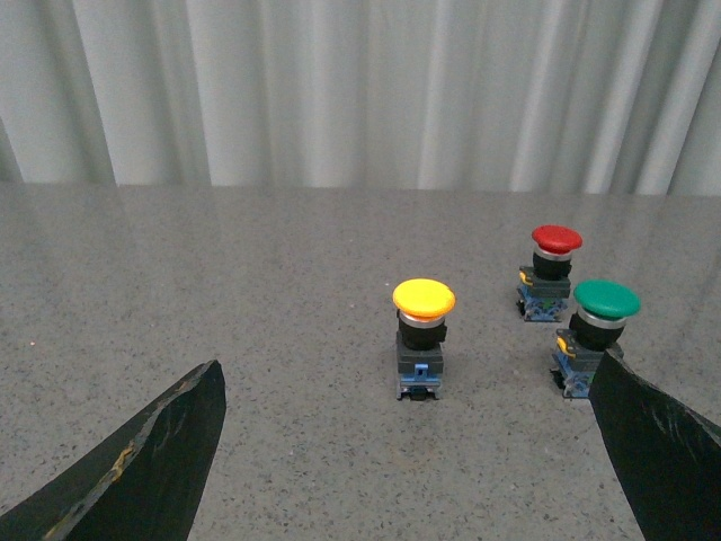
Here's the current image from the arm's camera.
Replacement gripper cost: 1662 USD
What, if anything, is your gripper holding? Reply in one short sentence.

My gripper isn't holding anything.

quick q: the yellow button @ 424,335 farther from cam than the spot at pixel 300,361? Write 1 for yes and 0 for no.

0

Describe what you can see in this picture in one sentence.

Three push buttons with yellow, red and green round caps stand on a speckled grey surface in front of a pale curtain, with two dark gripper fingers at the lower edges of the view.

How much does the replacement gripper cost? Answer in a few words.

1662 USD

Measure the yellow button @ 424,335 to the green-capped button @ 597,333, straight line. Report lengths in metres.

0.108 m

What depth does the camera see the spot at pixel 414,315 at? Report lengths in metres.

0.268 m

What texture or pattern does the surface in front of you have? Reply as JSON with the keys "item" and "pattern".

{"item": "tabletop surface", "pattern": "speckled"}

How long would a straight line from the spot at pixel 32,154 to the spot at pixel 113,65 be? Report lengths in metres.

0.200 m

